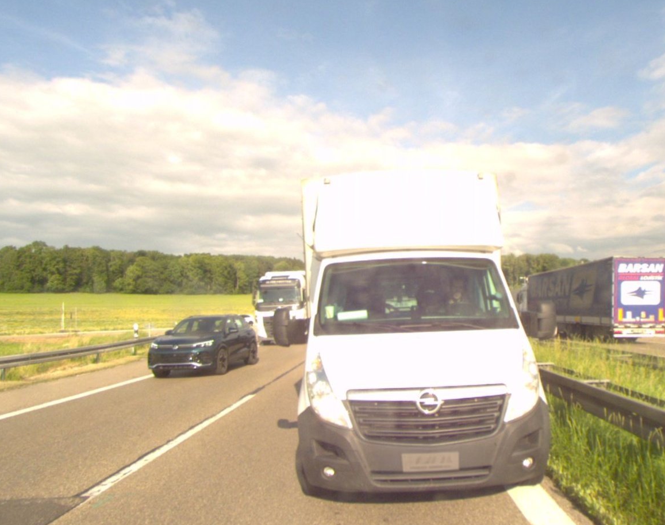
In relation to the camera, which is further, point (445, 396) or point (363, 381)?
point (363, 381)

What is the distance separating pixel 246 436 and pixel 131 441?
157 cm

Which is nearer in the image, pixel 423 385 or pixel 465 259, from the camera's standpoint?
pixel 423 385

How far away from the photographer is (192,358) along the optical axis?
44.7ft

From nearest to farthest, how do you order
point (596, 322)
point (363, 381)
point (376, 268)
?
point (363, 381)
point (376, 268)
point (596, 322)

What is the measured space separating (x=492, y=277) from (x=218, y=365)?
10491 mm

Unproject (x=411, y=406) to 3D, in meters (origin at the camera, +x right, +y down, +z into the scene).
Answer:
(0.57, 1.00, 3.52)

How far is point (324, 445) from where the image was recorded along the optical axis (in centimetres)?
366

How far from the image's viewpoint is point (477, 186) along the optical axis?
544 cm

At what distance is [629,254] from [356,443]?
2120 cm

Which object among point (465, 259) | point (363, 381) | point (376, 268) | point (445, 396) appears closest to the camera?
point (445, 396)

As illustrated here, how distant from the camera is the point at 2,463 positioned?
265 inches

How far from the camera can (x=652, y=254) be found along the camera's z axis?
19575mm

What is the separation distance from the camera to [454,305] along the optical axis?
5379 millimetres

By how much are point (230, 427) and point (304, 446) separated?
15.1ft

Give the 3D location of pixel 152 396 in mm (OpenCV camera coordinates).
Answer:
(-3836, 2956, 11760)

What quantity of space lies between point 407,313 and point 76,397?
32.2 feet

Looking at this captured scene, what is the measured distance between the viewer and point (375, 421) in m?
3.55

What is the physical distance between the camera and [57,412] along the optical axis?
409 inches

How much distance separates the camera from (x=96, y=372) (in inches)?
675

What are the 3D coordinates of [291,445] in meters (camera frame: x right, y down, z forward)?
(-0.28, 1.37, 3.85)

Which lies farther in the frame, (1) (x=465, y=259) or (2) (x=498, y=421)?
(1) (x=465, y=259)

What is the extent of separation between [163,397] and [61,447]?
13.5 ft
